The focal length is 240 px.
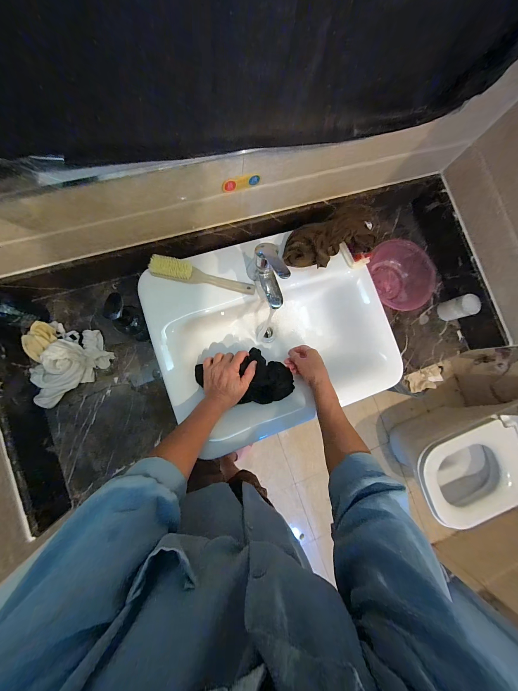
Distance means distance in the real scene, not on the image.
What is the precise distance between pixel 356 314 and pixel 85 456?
0.739 meters

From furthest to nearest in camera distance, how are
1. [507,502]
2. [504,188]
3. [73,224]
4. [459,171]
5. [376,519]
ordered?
[507,502], [459,171], [504,188], [73,224], [376,519]

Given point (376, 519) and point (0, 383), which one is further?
point (0, 383)

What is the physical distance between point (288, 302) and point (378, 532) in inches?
19.92

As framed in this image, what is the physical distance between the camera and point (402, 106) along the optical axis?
35.6 cm

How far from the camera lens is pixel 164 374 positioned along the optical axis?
1.681 feet

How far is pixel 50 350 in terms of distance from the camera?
0.512 meters

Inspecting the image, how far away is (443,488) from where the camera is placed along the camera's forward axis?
95.4 cm

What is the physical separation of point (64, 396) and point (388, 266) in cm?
91.5

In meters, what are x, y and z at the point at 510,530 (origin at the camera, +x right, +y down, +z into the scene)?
(1.061, 0.778, 1.008)

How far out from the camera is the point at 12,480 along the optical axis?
1.402ft

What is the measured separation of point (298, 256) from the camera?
1.722 ft

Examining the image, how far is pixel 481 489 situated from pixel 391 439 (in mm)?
397

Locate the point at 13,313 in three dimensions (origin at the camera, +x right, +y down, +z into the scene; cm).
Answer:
(-50.9, -6.6, 49.6)

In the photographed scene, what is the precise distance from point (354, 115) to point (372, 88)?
31 millimetres

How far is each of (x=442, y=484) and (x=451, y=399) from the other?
1.861ft

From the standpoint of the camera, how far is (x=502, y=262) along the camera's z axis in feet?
1.895

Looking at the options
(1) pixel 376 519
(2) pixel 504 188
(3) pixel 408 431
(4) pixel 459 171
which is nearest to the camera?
(1) pixel 376 519

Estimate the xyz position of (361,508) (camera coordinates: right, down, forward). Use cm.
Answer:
(13.6, 21.8, 31.8)

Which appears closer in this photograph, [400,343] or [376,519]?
[376,519]

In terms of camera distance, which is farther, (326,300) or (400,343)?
(400,343)

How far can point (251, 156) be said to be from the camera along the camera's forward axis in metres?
0.410

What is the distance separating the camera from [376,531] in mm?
288
